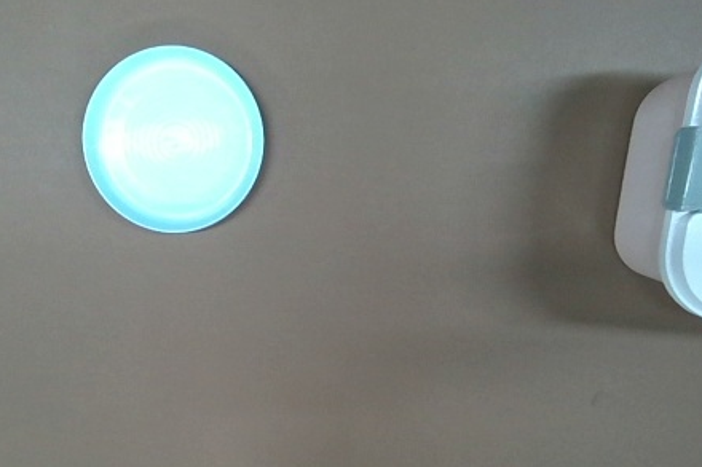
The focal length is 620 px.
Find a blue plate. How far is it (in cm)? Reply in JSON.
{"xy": [174, 129], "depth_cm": 63.3}
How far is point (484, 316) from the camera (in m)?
0.663
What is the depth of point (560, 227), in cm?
64.3
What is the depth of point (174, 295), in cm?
67.3
